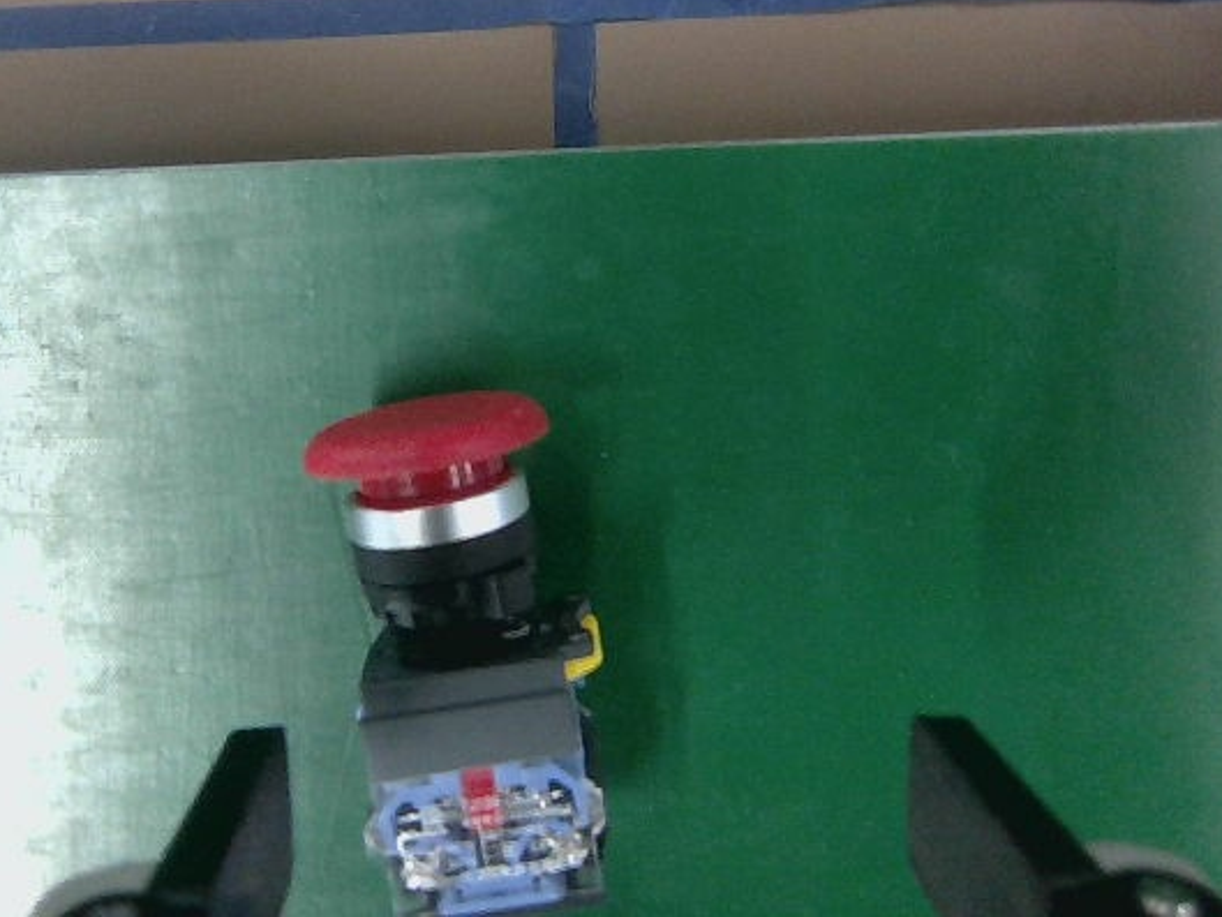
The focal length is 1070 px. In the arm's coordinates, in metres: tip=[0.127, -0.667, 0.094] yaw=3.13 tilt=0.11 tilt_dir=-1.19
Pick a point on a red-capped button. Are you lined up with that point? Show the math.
Red-capped button: at (428, 449)
Spot straight below the gripper: (592, 748)
Gap right in the image ≈ -0.025 m
Gap up in the image ≈ 0.045 m
Image right, in the arm's axes = (cos(yaw), sin(yaw)) = (cos(3.13), sin(3.13)) = (-1.000, 0.012)
Image up, in the arm's axes = (-sin(yaw), cos(yaw)) = (-0.012, -1.000)
Move = gap right × image right + gap up × image up = -0.025 × (-1.000, 0.012) + 0.045 × (-0.012, -1.000) = (0.024, -0.045) m
Goal = tip + move = (0.127, -0.667) + (0.024, -0.045) = (0.151, -0.712) m
Distance to move = √(0.024² + (-0.045)²) = 0.051 m
Lined up (within 0.02 m)? 0.051 ≥ 0.02, so no
